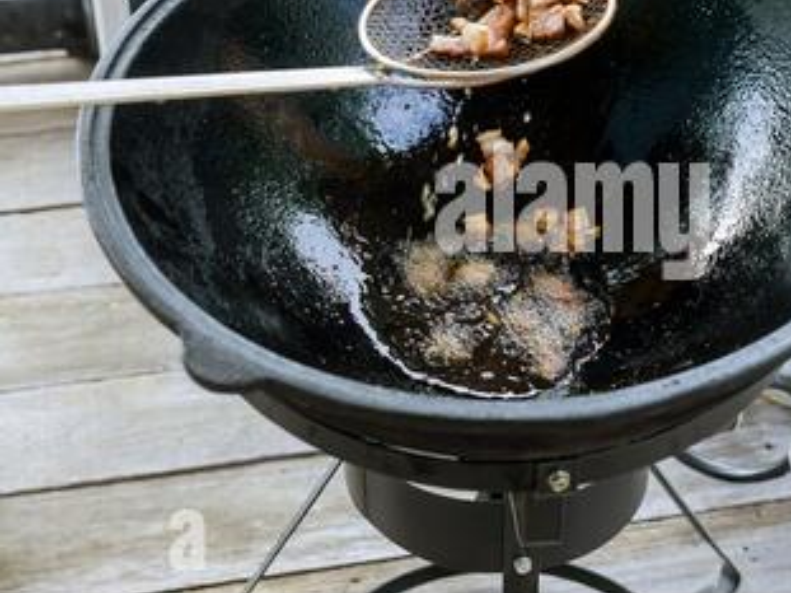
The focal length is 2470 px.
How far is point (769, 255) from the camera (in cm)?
181.2
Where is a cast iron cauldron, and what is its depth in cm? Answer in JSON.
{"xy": [370, 156], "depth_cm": 193.7}
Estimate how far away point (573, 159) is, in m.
1.962
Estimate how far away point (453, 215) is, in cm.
194.0
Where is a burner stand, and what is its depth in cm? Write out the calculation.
Location: (497, 525)
Opposite edges: (359, 510), (626, 525)
Size in the image = √((626 − 359)² + (525 − 510)²) = 267 px
True size ≈ 19.3 cm
Depth = focal length × true size ÷ size in the image = 2470 × 19.3 ÷ 267 = 178.5 cm
